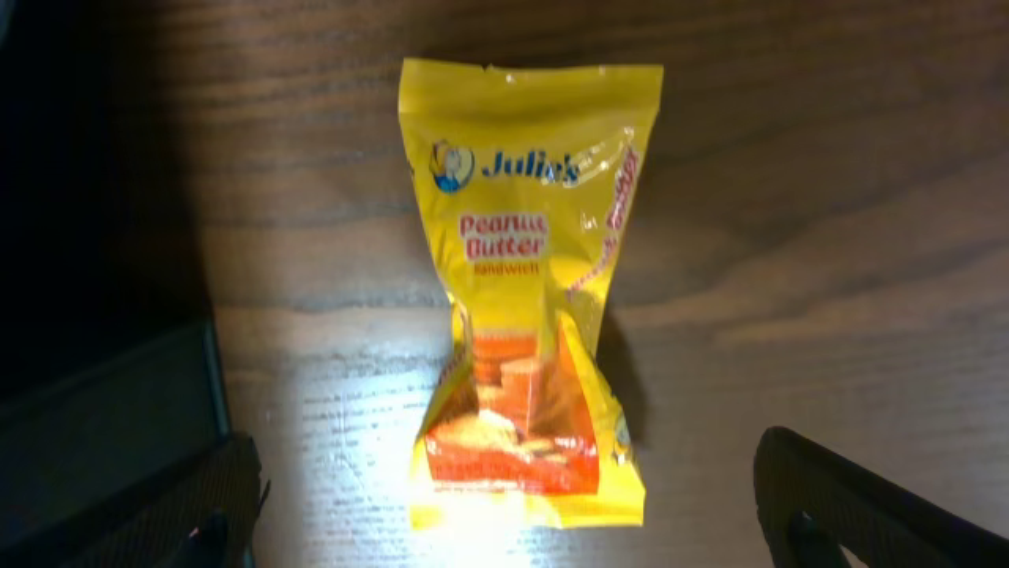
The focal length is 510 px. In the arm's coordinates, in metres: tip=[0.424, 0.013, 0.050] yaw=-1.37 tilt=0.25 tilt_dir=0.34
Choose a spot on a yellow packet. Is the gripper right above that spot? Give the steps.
Yellow packet: at (527, 139)
Going straight down, the gripper lands at: (504, 398)
Error right in the picture: about 0.005 m
Error up in the picture: about 0.063 m
Picture right, in the arm's axes = (cos(yaw), sin(yaw)) = (cos(-1.37), sin(-1.37)) = (0.199, -0.980)
Picture up, in the arm's axes = (-sin(yaw), cos(yaw)) = (0.980, 0.199)
Move = error right * picture right + error up * picture up = 0.005 * (0.199, -0.980) + 0.063 * (0.980, 0.199) = (0.063, 0.008) m
Target = tip + move = (0.424, 0.013) + (0.063, 0.008) = (0.487, 0.021) m
Distance to move = sqrt(0.063^2 + 0.008^2) = 0.064 m
Lined up (within 0.02 m)? 0.064 >= 0.02, so no
